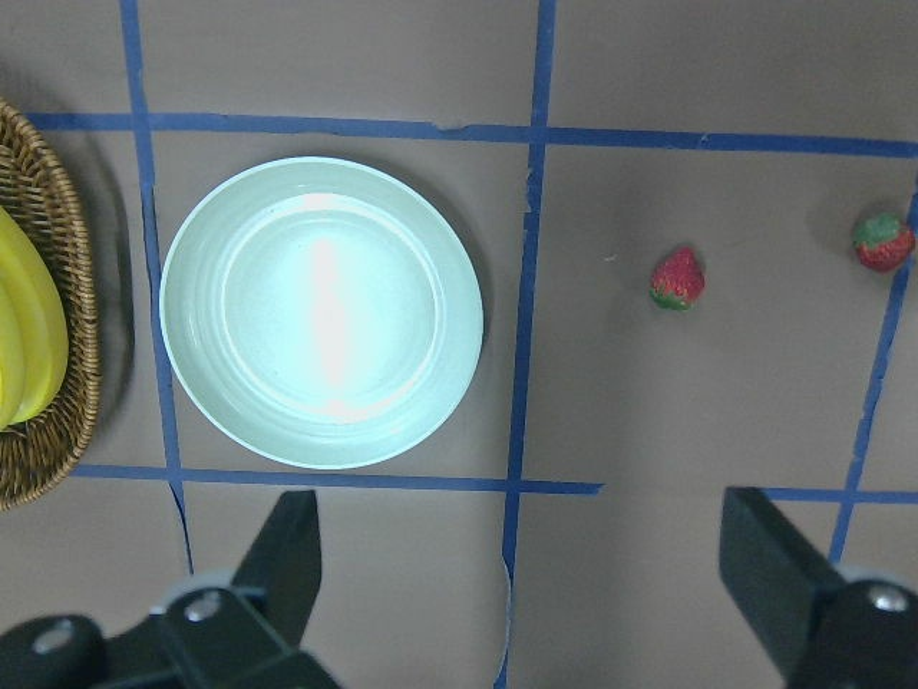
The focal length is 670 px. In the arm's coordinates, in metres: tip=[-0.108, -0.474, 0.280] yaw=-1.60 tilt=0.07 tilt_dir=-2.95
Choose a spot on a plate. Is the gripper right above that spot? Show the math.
Plate: at (320, 297)
Going straight down, the gripper lands at: (490, 284)
Offset right in the picture ≈ -0.108 m
Offset up in the picture ≈ -0.006 m
Picture right, in the arm's axes = (cos(yaw), sin(yaw)) = (cos(-1.60), sin(-1.60)) = (-0.029, -1.000)
Picture up, in the arm's axes = (-sin(yaw), cos(yaw)) = (1.000, -0.029)
Move = offset right × picture right + offset up × picture up = -0.108 × (-0.029, -1.000) + (-0.006) × (1.000, -0.029) = (-0.003, 0.108) m
Target = tip + move = (-0.108, -0.474) + (-0.003, 0.108) = (-0.111, -0.366) m
Length of the move = √((-0.003)² + 0.108²) = 0.108 m
Lined up (within 0.02 m)? 0.108 ≥ 0.02, so no
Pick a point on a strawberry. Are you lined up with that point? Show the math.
Strawberry: at (677, 283)
Going straight down, the gripper lands at: (490, 284)
Offset right in the picture ≈ 0.111 m
Offset up in the picture ≈ 0.003 m
Picture right, in the arm's axes = (cos(yaw), sin(yaw)) = (cos(-1.60), sin(-1.60)) = (-0.029, -1.000)
Picture up, in the arm's axes = (-sin(yaw), cos(yaw)) = (1.000, -0.029)
Move = offset right × picture right + offset up × picture up = 0.111 × (-0.029, -1.000) + 0.003 × (1.000, -0.029) = (0.000, -0.111) m
Target = tip + move = (-0.108, -0.474) + (0.000, -0.111) = (-0.108, -0.585) m
Length of the move = √(0.000² + (-0.111)²) = 0.111 m
Lined up (within 0.02 m)? 0.111 ≥ 0.02, so no
